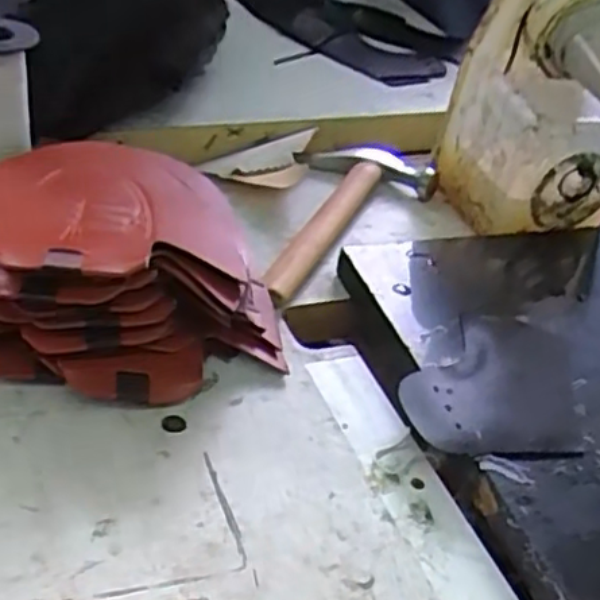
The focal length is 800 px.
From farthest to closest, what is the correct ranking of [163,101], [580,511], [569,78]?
1. [163,101]
2. [569,78]
3. [580,511]

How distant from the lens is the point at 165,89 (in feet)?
2.417

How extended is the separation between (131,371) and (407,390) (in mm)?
169

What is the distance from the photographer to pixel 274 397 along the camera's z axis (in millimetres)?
507

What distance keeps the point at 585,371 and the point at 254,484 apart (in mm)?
238

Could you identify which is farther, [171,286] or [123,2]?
[123,2]

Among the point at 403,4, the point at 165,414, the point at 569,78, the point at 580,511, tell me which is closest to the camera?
the point at 580,511

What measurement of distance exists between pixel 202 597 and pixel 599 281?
1.339 feet

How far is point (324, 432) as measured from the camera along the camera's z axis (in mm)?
486

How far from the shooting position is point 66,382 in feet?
1.555

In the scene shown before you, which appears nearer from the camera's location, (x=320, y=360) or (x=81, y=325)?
(x=81, y=325)

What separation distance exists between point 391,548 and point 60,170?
0.318 meters

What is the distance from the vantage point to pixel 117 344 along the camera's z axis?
463mm

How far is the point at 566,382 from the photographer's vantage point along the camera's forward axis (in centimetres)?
51.8

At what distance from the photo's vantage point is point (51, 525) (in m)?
0.401

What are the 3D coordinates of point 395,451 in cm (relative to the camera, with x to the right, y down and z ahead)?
(5.7, 9.1, 48.2)

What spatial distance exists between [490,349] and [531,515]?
13.6cm

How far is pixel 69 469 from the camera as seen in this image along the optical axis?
435mm

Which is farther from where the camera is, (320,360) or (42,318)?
(320,360)

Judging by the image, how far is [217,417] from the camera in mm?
484

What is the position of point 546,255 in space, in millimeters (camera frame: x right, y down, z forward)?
(209, -37, 703)

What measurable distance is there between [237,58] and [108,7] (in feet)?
0.542

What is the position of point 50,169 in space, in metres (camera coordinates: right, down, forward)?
(-0.165, -0.086, 0.532)
